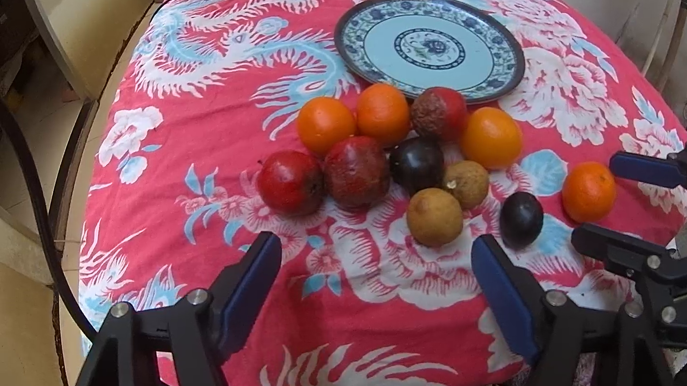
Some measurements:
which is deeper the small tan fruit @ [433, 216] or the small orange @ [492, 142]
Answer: The small orange
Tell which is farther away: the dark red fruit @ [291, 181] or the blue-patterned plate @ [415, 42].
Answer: The blue-patterned plate
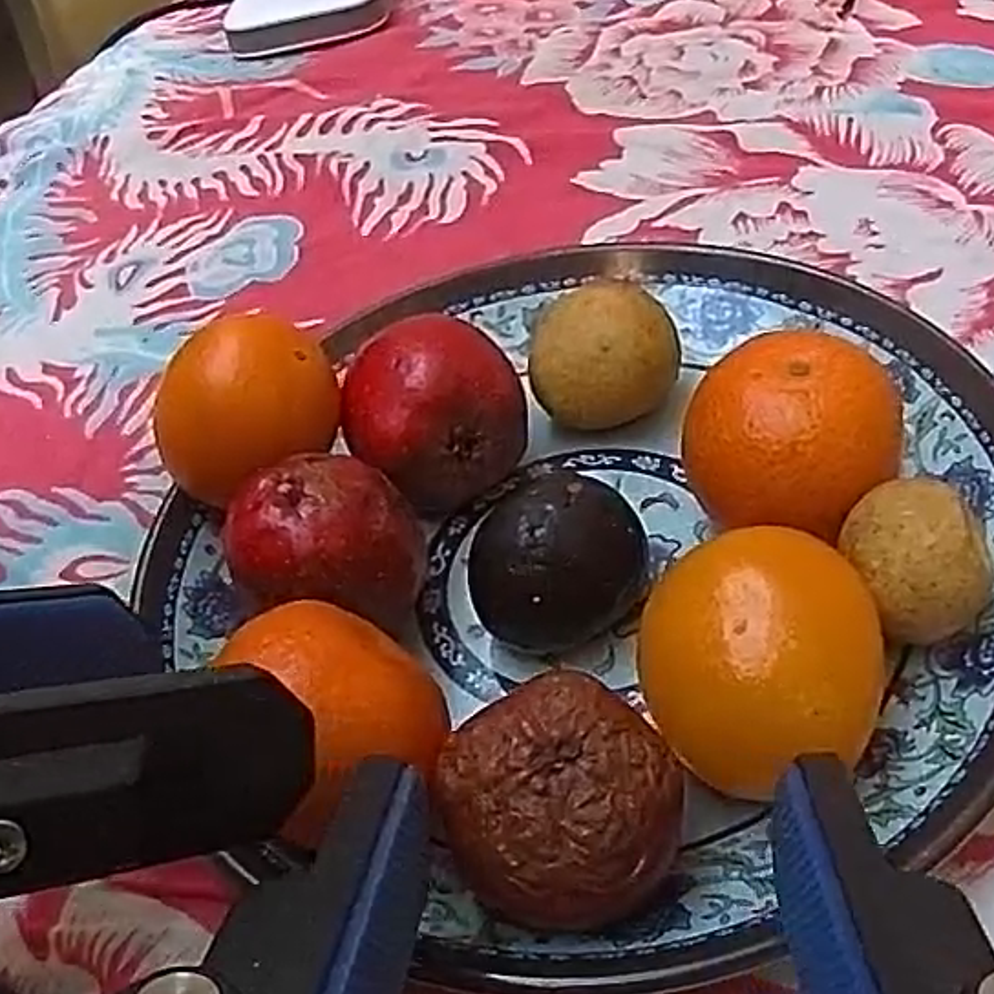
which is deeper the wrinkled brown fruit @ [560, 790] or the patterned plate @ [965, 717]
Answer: The patterned plate
